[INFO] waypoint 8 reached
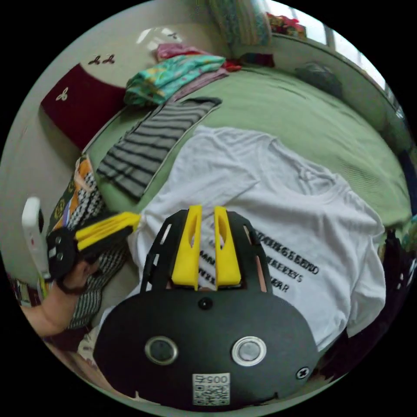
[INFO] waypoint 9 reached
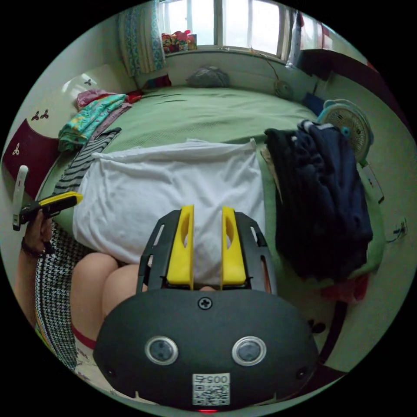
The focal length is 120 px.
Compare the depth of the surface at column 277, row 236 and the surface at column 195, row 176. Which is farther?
The surface at column 195, row 176
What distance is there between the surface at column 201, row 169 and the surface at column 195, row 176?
30 mm
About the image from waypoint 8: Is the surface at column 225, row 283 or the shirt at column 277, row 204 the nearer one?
The surface at column 225, row 283
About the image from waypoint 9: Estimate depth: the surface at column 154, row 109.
541 mm
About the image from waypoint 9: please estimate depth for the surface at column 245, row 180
273 mm
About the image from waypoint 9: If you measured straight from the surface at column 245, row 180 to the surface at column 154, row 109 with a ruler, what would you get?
733 mm
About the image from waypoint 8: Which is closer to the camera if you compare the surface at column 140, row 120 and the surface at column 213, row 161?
The surface at column 213, row 161
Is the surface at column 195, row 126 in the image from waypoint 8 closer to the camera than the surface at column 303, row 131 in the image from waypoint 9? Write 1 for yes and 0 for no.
0
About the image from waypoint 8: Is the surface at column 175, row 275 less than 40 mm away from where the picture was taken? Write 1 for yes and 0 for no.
0
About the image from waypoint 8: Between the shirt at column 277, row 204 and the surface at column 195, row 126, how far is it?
298 mm
